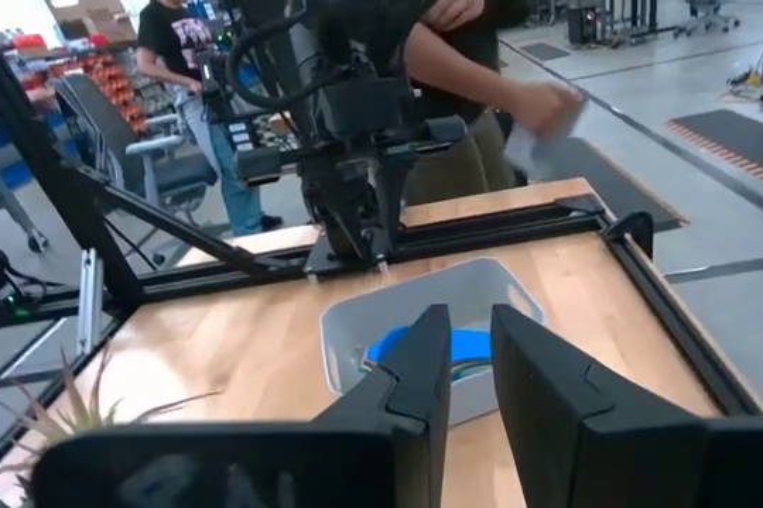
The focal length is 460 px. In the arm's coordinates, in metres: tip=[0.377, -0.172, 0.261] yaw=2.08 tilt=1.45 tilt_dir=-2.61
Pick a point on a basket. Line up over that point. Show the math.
Basket: at (338, 332)
Spot straight below the gripper: below the picture
Gap right in the picture ≈ -0.140 m
Gap up in the picture ≈ 0.293 m
Picture right, in the arm's axes = (cos(yaw), sin(yaw)) = (cos(2.08), sin(2.08)) = (-0.487, 0.873)
Picture up, in the arm's axes = (-sin(yaw), cos(yaw)) = (-0.873, -0.487)
Move = gap right · picture right + gap up · picture up = -0.140 · (-0.487, 0.873) + 0.293 · (-0.873, -0.487) = (-0.188, -0.265) m
Target = tip + move = (0.377, -0.172) + (-0.188, -0.265) = (0.189, -0.437) m
Length of the move = √((-0.188)² + (-0.265)²) = 0.325 m
Lined up before the move (within 0.02 m)? 0.325 ≥ 0.02, so no
